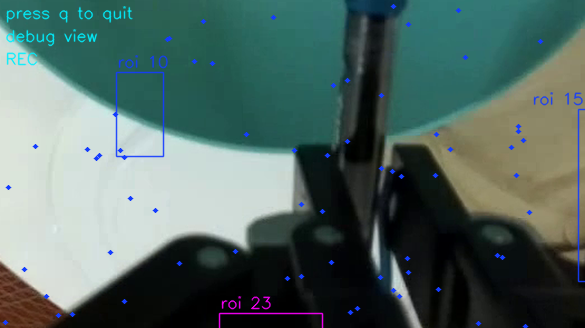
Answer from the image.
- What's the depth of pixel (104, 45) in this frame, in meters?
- 0.228 metres
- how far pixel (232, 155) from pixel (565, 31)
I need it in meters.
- 0.151 metres
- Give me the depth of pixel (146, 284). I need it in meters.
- 0.113 metres
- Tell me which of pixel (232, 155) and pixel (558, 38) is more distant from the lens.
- pixel (232, 155)
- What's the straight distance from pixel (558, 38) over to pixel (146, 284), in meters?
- 0.131 metres
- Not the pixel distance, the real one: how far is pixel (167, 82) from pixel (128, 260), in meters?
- 0.156 metres
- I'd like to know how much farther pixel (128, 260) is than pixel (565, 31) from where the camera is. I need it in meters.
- 0.169 metres
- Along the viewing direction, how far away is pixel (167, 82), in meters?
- 0.235 metres
